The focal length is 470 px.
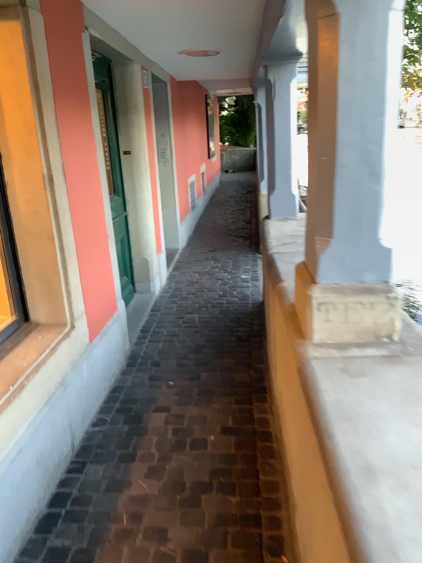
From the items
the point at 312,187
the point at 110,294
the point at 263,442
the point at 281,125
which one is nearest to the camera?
the point at 312,187

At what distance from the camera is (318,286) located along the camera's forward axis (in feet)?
4.86

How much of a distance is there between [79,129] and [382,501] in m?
2.20

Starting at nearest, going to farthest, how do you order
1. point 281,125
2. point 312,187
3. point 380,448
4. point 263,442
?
point 380,448
point 312,187
point 263,442
point 281,125

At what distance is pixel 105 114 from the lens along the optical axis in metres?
3.74

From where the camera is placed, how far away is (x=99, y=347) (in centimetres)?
258

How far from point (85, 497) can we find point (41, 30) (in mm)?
1924

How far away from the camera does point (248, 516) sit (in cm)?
174

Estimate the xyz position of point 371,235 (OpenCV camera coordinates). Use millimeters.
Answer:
(495, -123, 1438)

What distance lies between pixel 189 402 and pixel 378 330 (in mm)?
1333

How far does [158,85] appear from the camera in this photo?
4.75 metres

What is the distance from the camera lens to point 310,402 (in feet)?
4.00

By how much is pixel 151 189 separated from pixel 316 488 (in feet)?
11.4

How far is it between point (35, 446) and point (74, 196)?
1.17 m

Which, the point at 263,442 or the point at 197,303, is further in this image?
the point at 197,303

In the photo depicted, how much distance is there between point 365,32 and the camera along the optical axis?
1.27 meters

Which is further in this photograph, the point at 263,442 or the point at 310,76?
the point at 263,442

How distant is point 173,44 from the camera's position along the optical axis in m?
3.62

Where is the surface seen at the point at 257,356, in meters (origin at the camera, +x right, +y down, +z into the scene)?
(0.30, 0.52, 3.03)

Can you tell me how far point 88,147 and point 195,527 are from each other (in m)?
1.89

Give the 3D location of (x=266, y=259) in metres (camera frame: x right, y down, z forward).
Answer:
(0.31, -0.09, 2.57)

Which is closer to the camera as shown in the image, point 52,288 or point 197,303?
point 52,288

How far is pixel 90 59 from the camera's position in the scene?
2.68 metres
